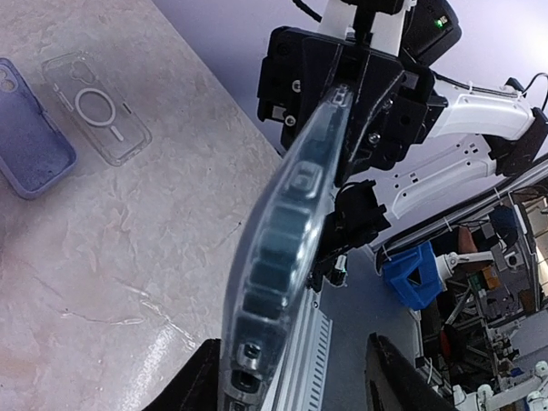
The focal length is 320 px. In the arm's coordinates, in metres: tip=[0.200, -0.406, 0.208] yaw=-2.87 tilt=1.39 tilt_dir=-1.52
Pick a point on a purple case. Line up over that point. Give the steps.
Purple case: pixel (37, 155)
Where the gripper would land: (91, 387)
Error right in the image ≈ -0.130 m
Error up in the image ≈ 0.158 m
Image right, in the arm's axes = (cos(yaw), sin(yaw)) = (cos(-2.87), sin(-2.87)) = (-0.963, -0.268)
Image up, in the arm's axes = (-sin(yaw), cos(yaw)) = (0.268, -0.963)
Move = error right × image right + error up × image up = -0.130 × (-0.963, -0.268) + 0.158 × (0.268, -0.963) = (0.168, -0.117) m
Target = tip + move = (0.200, -0.406) + (0.168, -0.117) = (0.368, -0.523) m
Distance to move = √(0.168² + (-0.117)²) = 0.205 m
Lined up before the move (within 0.02 m)? 0.205 ≥ 0.02, so no
